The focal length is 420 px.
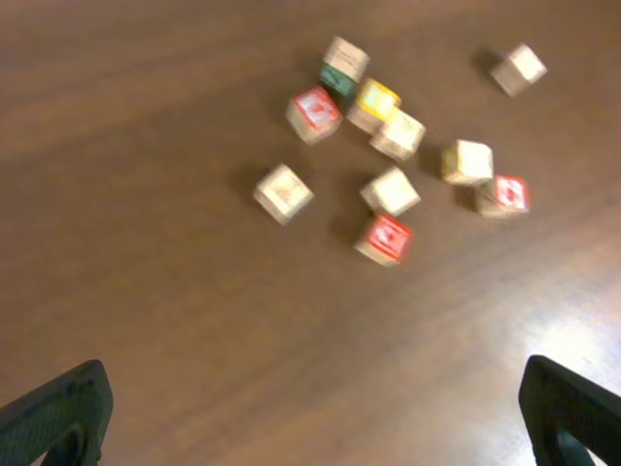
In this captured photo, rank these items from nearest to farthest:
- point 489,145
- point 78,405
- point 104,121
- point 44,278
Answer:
point 78,405 → point 44,278 → point 104,121 → point 489,145

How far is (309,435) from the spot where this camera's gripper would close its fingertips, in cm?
26.7

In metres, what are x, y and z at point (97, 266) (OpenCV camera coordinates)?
(-0.162, 0.025, 0.322)

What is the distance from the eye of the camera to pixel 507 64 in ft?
1.368

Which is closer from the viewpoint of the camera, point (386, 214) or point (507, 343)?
point (386, 214)

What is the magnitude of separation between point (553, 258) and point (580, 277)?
0.036m

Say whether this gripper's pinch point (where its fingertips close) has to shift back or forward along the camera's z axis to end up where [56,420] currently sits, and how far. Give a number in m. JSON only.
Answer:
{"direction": "back", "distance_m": 0.019}

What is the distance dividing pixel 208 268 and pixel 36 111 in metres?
0.184

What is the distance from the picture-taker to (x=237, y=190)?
1.170ft

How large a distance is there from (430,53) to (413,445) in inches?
14.67

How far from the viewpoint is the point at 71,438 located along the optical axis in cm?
8.3

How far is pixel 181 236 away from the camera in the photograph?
1.113ft

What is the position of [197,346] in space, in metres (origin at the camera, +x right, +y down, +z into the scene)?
(-0.087, 0.088, 0.326)

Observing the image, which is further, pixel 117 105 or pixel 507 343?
pixel 507 343

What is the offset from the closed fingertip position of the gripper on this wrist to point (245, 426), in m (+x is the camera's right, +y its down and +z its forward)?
(-0.051, 0.115, 0.227)

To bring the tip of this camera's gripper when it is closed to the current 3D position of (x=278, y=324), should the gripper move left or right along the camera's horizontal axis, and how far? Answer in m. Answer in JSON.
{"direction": "left", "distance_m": 0.026}

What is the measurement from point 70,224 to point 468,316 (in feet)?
1.127

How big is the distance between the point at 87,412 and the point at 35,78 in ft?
1.140

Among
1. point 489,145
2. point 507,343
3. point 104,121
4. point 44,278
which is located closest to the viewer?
point 44,278

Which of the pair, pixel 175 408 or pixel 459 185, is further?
pixel 459 185

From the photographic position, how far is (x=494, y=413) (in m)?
0.368

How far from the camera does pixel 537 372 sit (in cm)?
8.8

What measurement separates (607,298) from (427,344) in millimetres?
208

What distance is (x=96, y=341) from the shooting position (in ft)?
1.022

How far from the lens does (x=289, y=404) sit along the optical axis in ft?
1.089

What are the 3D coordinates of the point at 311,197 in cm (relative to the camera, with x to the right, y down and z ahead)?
(0.1, -3.1, 37.0)

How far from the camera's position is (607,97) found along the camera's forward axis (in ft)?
1.542
